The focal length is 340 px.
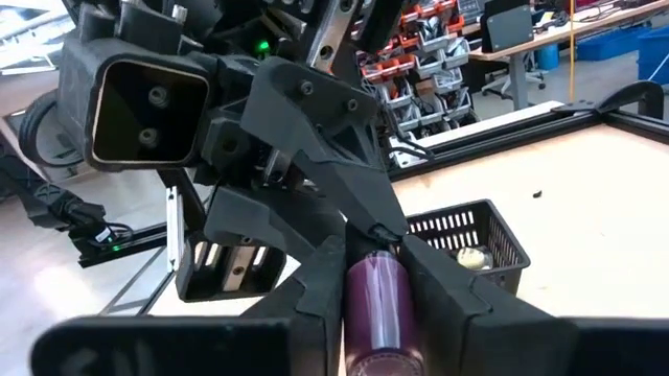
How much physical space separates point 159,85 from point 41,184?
26.35 inches

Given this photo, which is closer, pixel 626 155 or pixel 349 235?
pixel 349 235

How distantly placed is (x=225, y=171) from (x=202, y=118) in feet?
0.083

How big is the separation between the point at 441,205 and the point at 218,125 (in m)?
0.390

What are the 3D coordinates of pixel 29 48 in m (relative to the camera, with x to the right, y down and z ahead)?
(-3.581, -1.657, 3.903)

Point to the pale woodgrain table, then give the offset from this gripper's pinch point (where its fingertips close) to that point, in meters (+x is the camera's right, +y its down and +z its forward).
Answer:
(585,209), offset (0.264, 0.003, 0.258)

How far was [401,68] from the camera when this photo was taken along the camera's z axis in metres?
2.020

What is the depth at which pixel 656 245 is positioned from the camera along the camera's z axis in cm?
29.6

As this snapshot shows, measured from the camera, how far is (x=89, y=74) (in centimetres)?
11.7

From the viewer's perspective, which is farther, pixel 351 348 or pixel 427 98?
pixel 427 98

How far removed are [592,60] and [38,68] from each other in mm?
6280

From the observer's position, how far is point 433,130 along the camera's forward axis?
85.10 inches

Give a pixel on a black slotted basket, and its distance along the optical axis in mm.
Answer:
[476,241], 359 mm

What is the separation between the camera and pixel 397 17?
154mm

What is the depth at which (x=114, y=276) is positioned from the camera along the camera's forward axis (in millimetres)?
2553

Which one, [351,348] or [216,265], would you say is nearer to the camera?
[351,348]

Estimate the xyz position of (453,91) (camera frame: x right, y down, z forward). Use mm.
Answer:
(727, -615, 2088)

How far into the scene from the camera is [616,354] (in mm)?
36

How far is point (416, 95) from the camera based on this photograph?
212.3 centimetres

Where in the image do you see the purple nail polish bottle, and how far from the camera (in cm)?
[379,303], 7.9 cm
